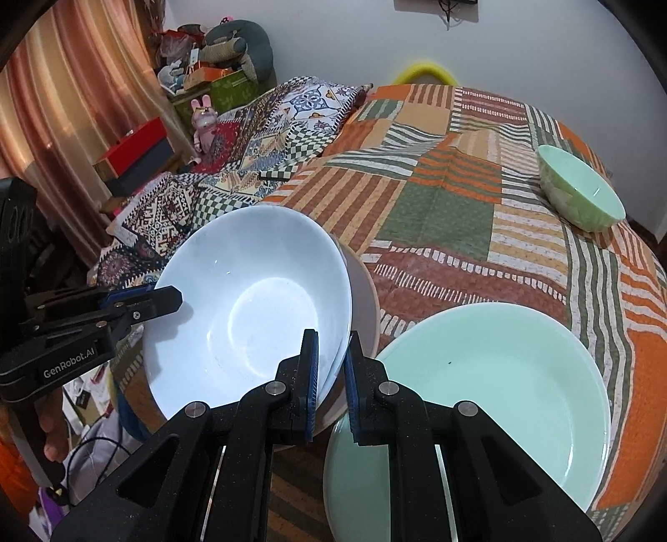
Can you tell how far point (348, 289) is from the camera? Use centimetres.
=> ~11.4 cm
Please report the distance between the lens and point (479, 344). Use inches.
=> ~5.4 in
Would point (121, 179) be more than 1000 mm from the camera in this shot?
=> no
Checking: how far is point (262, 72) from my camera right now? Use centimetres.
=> ~106.5 cm
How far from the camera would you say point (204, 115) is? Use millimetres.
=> ~681 mm
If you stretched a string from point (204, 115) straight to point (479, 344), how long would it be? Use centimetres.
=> ~95.5 cm
